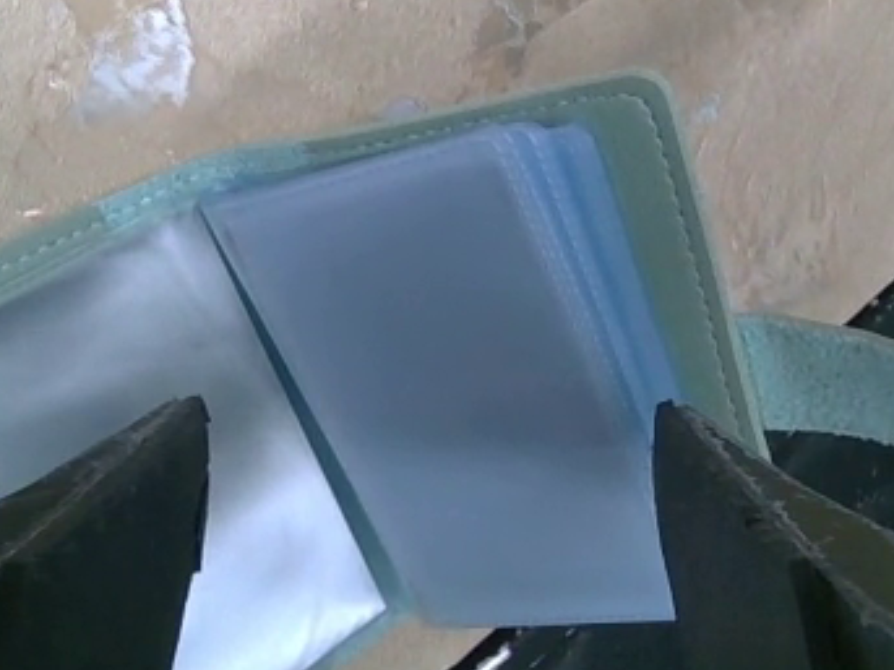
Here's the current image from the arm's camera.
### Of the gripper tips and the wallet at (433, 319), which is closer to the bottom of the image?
The gripper tips.

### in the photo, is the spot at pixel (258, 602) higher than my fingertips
Nope.

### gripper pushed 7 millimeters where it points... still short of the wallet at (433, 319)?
Yep.

